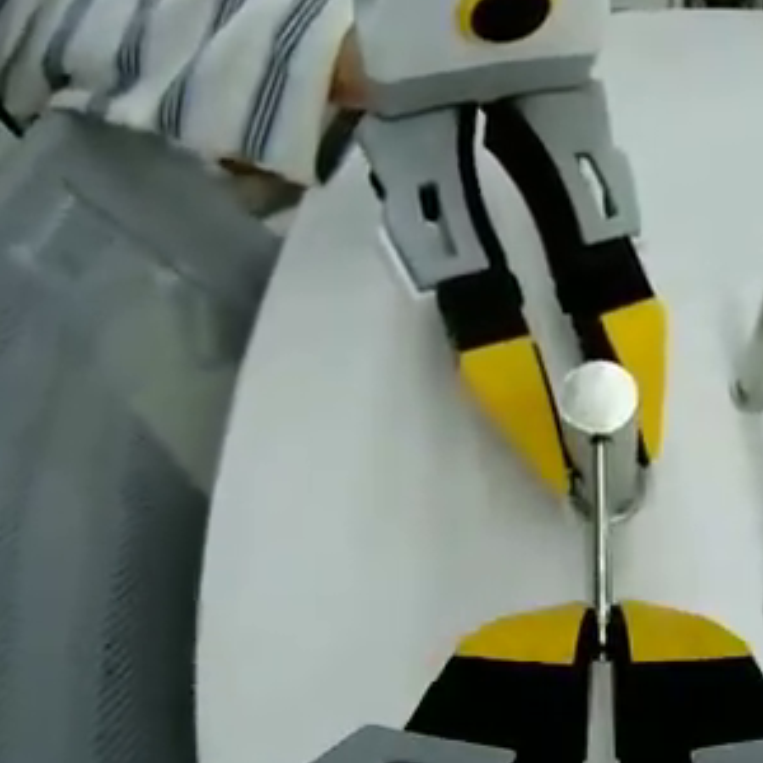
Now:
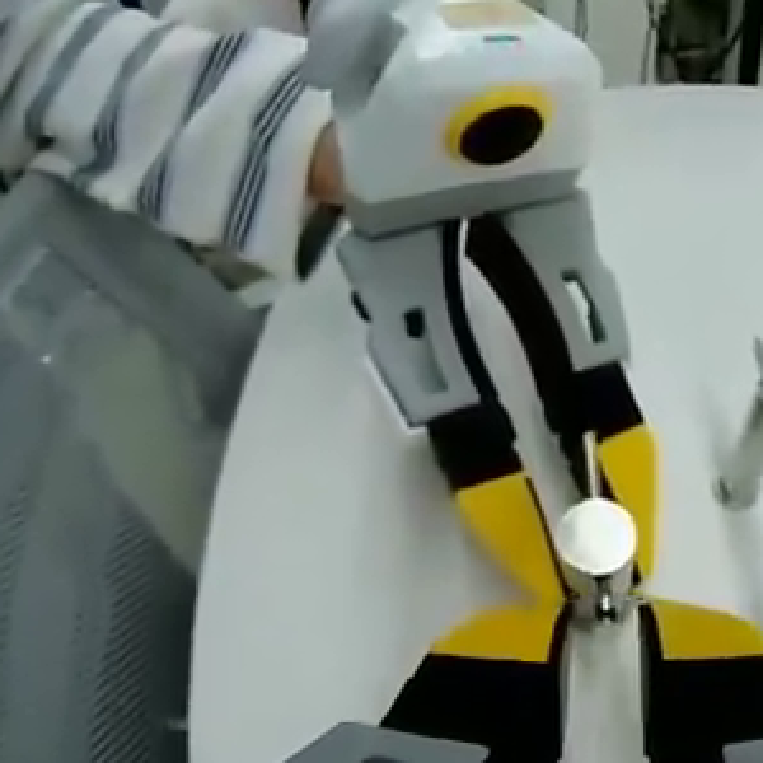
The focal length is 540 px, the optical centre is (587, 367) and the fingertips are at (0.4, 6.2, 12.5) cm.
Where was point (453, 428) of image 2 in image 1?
[462, 292]
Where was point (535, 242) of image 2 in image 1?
[549, 125]
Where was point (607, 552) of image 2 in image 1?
[608, 409]
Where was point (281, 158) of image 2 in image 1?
[302, 66]
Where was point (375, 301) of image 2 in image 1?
[390, 176]
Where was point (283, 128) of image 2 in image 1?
[305, 37]
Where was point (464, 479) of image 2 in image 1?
[469, 342]
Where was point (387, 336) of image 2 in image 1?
[402, 211]
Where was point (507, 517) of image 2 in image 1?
[514, 391]
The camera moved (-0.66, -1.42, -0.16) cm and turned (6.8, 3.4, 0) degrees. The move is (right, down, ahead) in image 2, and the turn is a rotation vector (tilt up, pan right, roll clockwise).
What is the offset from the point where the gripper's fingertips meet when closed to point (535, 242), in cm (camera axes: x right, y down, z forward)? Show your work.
Same point in image 1: (549, 125)
Lens distortion: too large to triangulate
Depth by eye: about 16.8 cm
Right of the camera = (x - centre x) * depth / focal length = (535 - 587) * 16.8 / 540 = -1.6 cm
Down from the camera = (y - centre y) * depth / focal length = (242 - 367) * 16.8 / 540 = -3.9 cm
Offset = (right, down, depth) - fingertips = (-1.6, -3.9, 16.8) - (0.4, 6.2, 12.5) = (-2.0, -10.1, 4.3) cm
Between the fingers? no
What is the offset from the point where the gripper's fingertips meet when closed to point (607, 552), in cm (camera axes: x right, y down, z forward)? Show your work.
Same point in image 1: (608, 409)
Lens distortion: too large to triangulate
Depth by eye: about 12.0 cm
Right of the camera: about 0.5 cm
Down from the camera: about 4.3 cm
Offset = (right, down, depth) - fingertips = (0.5, 4.3, 12.0) - (0.4, 6.2, 12.5) = (0.1, -1.9, -0.5) cm
Between the fingers? no
